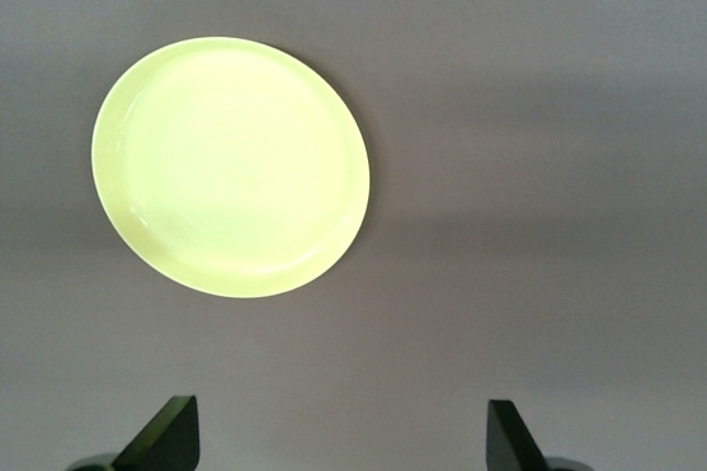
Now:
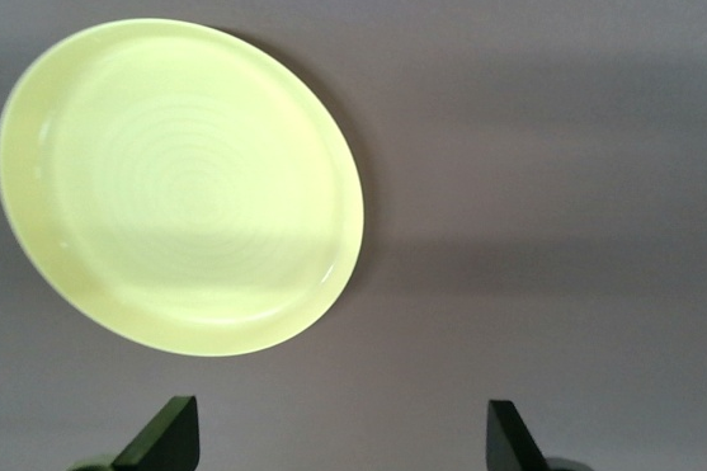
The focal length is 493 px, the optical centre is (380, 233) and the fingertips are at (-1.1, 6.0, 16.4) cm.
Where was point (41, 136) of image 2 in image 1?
[122, 122]
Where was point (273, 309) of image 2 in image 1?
[290, 262]
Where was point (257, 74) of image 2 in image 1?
[293, 78]
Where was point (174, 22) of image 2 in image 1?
[233, 39]
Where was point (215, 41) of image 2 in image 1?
[263, 53]
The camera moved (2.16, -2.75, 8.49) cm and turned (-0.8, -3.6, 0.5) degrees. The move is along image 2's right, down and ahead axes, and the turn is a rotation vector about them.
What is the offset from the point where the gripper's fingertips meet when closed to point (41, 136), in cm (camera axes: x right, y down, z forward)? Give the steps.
Match in image 1: (122, 122)
Lens distortion: small
Corrected for the turn = (122, 122) rotated by (0.8, 3.6, -0.5) degrees = (159, 120)
Disparity in x = 159 - 41 = 118 px
Pixels from centre = 159 - 380 = -221 px
Depth = (focal length * move right - pixels from centre * move ahead) / disparity = (493 * 2.16 - (-221) * 8.49) / 118 = (1064.88 - (-1876.29)) / 118 = 2941.17 / 118 = 24.9 cm
Right of the camera ≈ -17.4 cm
Down from the camera ≈ -4.9 cm
Offset = (right, down, depth) - fingertips = (-17.4, -4.9, 24.9) - (-1.1, 6.0, 16.4) = (-16.3, -10.9, 8.5) cm
Is that point where the fingertips would close? no
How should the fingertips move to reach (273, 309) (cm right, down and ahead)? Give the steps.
Match in image 1: (290, 262)
Lens distortion: small
Corrected for the turn = (290, 262) rotated by (0.8, 3.6, -0.5) degrees = (322, 255)
Disparity in y = 255 - 309 = -54 px
Pixels from centre = 255 - 233 = 22 px
Depth = (focal length * move down - pixels from centre * move ahead) / disparity = (493 * (-2.75) - 22 * 8.49) / (-54) = (-1355.75 - 186.78) / (-54) = -1542.53 / (-54) = 28.6 cm
Right of the camera = (x - centre x) * depth / focal length = (273 - 380) * 28.6 / 493 = -6.2 cm
Down from the camera = (y - centre y) * depth / focal length = (309 - 233) * 28.6 / 493 = 4.4 cm
Offset = (right, down, depth) - fingertips = (-6.2, 4.4, 28.6) - (-1.1, 6.0, 16.4) = (-5.1, -1.6, 12.2) cm
Is that point where the fingertips would close? no
